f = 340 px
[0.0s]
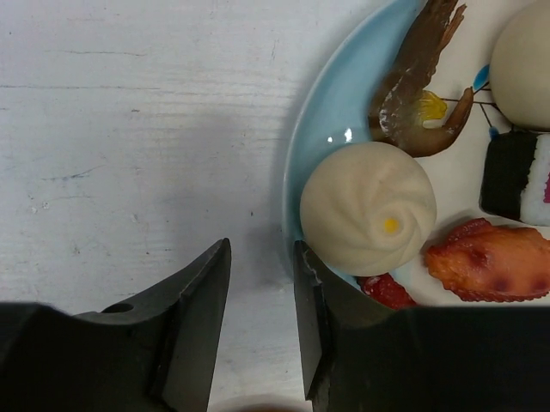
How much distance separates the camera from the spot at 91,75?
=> Roughly 13.9 centimeters
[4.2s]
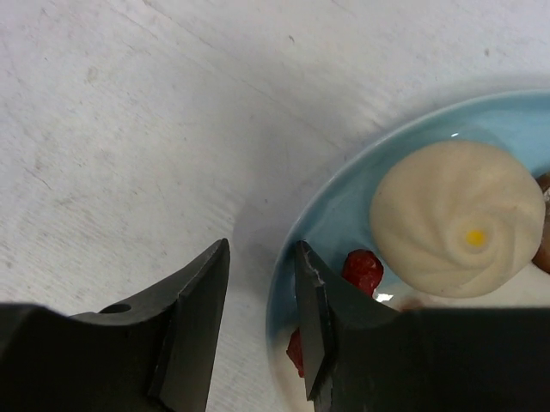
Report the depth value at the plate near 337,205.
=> Roughly 14.7 centimeters
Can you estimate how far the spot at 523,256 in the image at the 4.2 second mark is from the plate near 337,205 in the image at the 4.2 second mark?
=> Roughly 7.2 centimeters
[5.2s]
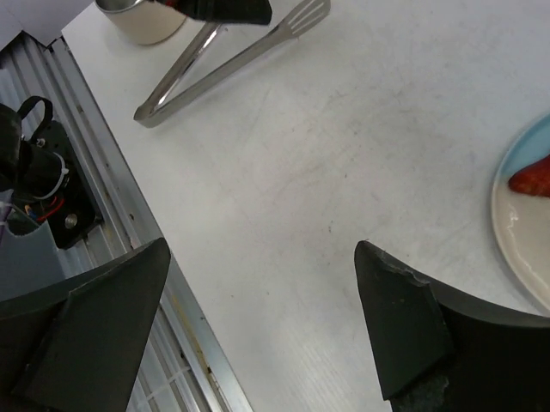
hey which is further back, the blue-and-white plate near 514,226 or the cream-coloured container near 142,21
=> The cream-coloured container
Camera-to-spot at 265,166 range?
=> Roughly 37.0 centimeters
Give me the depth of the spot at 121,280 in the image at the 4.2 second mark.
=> Roughly 17.5 centimeters
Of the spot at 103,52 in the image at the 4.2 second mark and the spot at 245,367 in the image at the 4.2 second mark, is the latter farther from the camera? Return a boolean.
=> True
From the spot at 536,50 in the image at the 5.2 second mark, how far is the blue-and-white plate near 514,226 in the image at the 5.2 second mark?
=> Roughly 17.3 centimeters
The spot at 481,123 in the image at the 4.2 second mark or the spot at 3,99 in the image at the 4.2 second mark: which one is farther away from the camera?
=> The spot at 3,99 in the image at the 4.2 second mark
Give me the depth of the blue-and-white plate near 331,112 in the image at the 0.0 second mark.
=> Roughly 14.9 centimeters
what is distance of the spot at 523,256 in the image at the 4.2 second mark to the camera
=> Roughly 12.3 centimeters
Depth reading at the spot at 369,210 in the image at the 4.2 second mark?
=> Roughly 14.5 centimeters
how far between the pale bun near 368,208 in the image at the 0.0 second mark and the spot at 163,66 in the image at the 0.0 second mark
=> Roughly 10.4 centimeters
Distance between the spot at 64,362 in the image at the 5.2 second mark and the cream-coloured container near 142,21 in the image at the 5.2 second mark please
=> Roughly 47.6 centimeters
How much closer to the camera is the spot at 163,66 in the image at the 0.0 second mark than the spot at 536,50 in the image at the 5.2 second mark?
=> 16.9 centimeters
